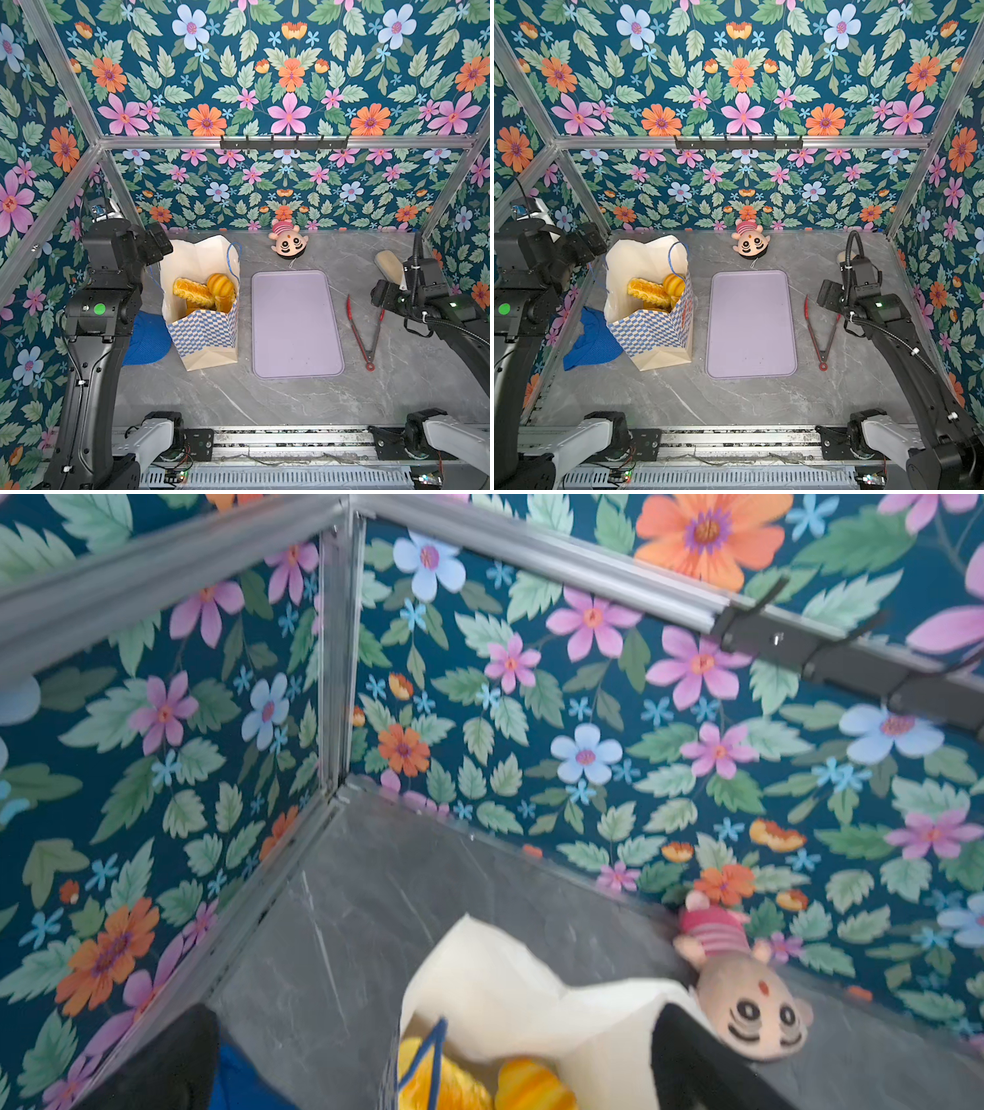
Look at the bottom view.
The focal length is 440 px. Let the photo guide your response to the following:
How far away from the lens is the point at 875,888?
2.033 ft

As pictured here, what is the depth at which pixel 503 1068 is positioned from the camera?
1.379 ft

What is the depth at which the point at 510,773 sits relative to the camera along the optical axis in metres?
0.66

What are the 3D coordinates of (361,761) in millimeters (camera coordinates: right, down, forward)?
(-224, -64, 721)

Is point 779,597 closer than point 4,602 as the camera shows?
No

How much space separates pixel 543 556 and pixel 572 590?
0.171 feet

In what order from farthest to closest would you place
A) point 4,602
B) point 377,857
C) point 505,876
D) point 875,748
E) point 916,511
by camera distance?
point 505,876
point 377,857
point 875,748
point 916,511
point 4,602

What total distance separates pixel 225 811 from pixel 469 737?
0.33 m

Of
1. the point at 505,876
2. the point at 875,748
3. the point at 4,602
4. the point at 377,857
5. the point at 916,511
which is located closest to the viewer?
the point at 4,602

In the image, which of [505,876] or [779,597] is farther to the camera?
[505,876]

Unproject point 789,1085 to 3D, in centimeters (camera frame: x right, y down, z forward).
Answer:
(35.7, 32.0, 60.5)

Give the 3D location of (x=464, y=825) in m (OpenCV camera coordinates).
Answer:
(-0.051, 0.035, 0.725)

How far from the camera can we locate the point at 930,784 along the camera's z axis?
0.53 m

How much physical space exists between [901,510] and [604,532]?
22.8 cm

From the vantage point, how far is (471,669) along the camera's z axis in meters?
0.57

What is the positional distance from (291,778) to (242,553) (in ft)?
1.14

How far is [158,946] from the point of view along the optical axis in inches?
17.90

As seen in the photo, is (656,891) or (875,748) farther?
(656,891)

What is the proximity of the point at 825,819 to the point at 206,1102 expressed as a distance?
0.67 meters

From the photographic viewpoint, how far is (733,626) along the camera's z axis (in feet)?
1.47

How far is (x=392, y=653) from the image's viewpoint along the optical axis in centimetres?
58.5

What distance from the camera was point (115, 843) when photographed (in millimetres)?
352

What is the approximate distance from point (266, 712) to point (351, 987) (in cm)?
32.2
